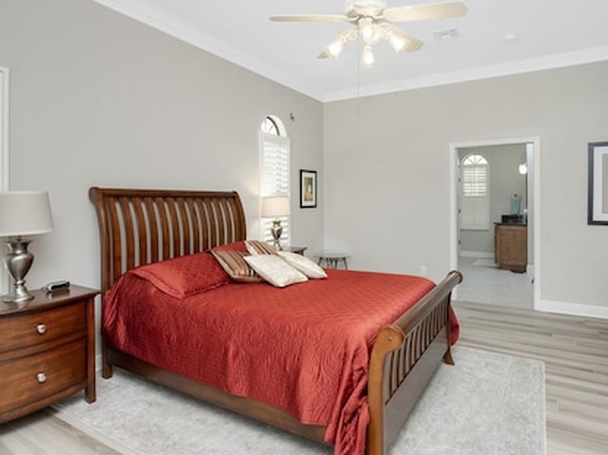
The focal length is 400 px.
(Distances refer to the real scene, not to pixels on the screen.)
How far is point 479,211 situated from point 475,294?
401 cm

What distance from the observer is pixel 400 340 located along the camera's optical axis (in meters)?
1.87

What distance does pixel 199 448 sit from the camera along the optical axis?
7.66ft

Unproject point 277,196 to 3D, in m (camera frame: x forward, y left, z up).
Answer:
(4.95, 0.33, 0.40)

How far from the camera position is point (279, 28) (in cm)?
380

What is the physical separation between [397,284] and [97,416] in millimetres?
2248

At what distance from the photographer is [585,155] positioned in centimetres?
460

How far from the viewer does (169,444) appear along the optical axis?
7.79ft

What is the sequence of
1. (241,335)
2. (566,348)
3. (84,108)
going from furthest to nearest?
(566,348)
(84,108)
(241,335)

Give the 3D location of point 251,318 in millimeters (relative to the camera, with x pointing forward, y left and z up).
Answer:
(2428, 314, -532)

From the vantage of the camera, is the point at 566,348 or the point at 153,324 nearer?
the point at 153,324

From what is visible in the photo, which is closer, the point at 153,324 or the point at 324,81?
the point at 153,324

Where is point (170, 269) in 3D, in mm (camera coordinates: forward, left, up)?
(3010, 993, -306)

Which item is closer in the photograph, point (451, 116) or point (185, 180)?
point (185, 180)

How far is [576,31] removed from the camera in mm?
3901

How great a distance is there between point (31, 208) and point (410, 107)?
478 centimetres

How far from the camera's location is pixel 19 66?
266 cm

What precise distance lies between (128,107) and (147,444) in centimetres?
255

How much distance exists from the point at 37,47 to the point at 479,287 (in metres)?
6.30

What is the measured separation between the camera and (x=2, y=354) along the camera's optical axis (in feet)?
7.53

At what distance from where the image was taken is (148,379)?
3097mm

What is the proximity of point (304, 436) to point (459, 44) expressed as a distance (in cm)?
407

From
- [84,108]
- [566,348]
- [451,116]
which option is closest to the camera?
[84,108]
